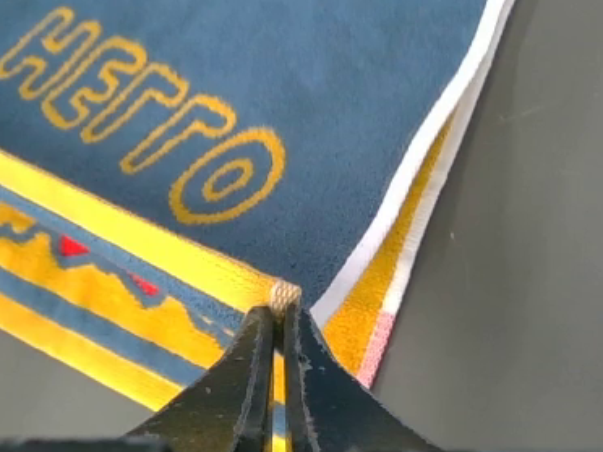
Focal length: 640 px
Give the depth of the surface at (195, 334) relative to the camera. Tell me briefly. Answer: Looking through the camera, the surface at (195, 334) is about 25.6 centimetres away.
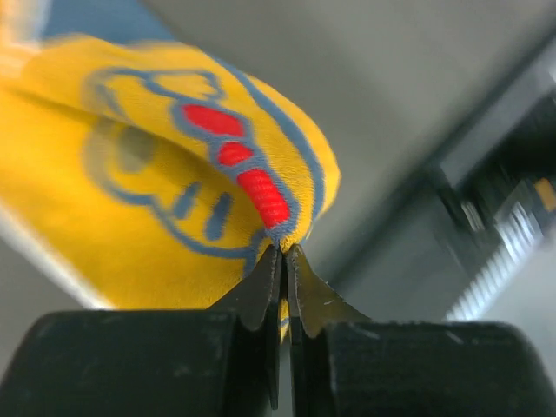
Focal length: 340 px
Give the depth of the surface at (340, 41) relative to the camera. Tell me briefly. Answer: Looking through the camera, the surface at (340, 41) is about 31.2 centimetres away.
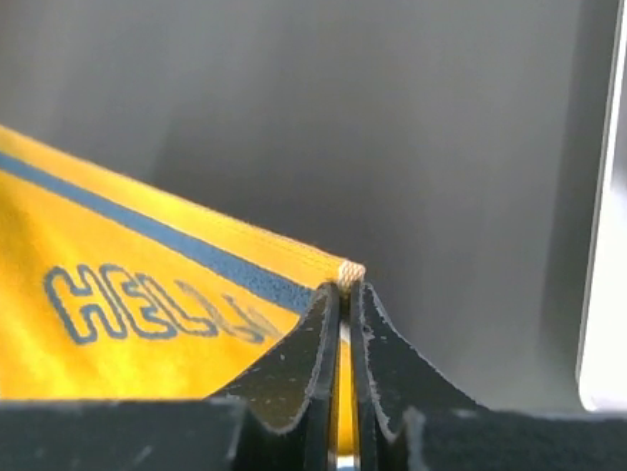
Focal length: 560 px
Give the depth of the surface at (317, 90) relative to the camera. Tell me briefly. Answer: Looking through the camera, the surface at (317, 90) is about 33.9 centimetres away.
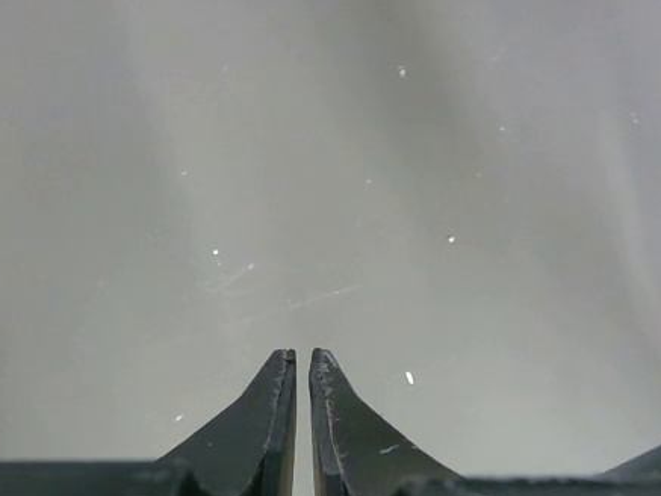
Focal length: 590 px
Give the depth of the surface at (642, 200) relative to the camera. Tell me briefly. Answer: Looking through the camera, the surface at (642, 200) is about 43.2 centimetres away.
